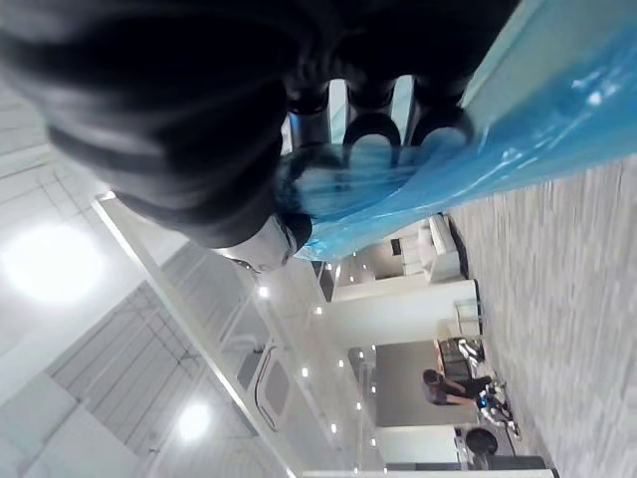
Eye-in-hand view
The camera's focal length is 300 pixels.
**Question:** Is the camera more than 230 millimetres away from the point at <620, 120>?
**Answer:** No.

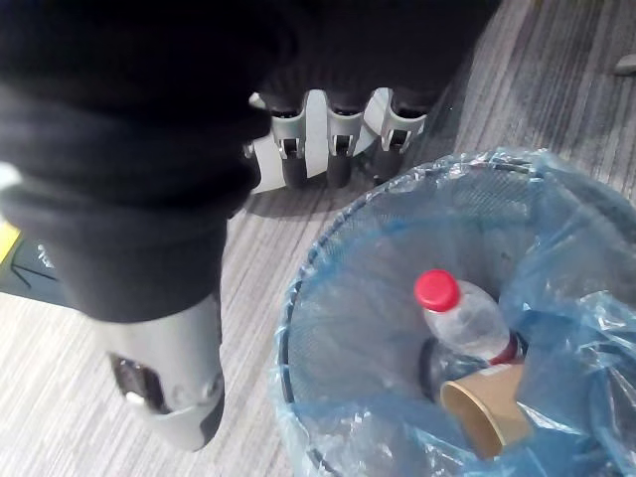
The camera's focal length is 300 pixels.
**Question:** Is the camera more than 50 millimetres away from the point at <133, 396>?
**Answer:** Yes.

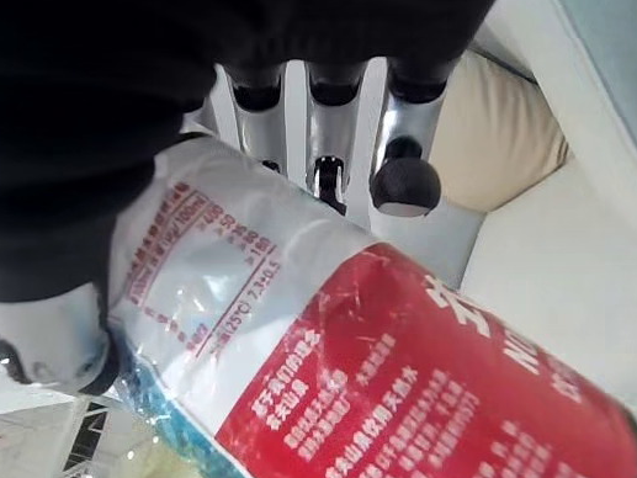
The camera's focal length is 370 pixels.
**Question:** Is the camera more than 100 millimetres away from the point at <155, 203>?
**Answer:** No.

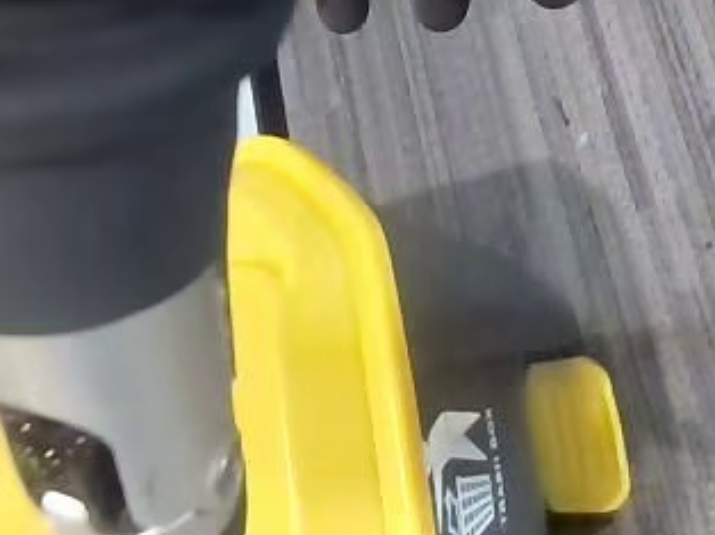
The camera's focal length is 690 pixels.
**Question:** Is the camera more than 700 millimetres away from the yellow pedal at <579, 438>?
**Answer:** No.

